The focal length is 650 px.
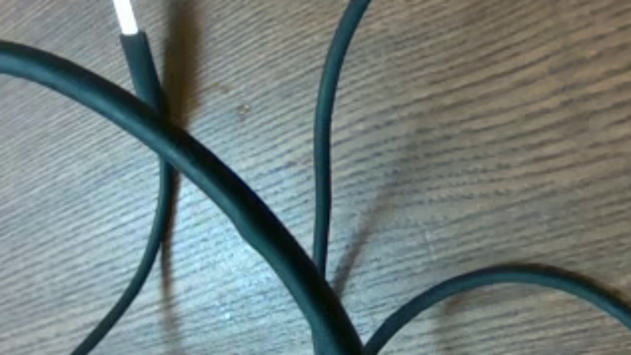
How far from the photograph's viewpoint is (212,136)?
21.1cm

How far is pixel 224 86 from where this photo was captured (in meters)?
0.21

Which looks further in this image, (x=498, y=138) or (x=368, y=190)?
(x=368, y=190)

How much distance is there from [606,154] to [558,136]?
12 mm

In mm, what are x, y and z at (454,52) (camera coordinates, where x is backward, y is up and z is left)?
(-167, 32, -36)

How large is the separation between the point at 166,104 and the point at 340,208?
0.07 m

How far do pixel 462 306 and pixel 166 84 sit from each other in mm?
121

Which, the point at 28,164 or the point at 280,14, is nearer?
the point at 280,14

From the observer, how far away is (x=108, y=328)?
23.5cm

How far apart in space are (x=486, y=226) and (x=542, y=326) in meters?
0.03

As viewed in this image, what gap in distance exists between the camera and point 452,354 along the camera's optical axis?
0.17 m

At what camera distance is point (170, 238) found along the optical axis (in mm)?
221

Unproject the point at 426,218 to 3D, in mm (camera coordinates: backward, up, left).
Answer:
(-171, -11, -30)

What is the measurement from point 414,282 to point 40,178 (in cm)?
15.6

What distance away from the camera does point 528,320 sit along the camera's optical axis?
0.509 feet

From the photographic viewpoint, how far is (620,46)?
0.14m

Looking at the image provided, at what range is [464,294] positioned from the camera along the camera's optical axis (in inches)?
6.48

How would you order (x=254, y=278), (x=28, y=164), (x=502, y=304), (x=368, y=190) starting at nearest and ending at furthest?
(x=502, y=304) → (x=368, y=190) → (x=254, y=278) → (x=28, y=164)

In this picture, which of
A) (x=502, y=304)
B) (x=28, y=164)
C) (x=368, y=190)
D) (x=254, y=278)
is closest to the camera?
(x=502, y=304)

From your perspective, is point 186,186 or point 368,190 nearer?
point 368,190

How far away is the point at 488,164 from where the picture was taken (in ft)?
0.53

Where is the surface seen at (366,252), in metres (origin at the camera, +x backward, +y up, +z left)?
(-0.180, -0.021, -0.015)

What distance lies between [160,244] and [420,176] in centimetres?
9.7
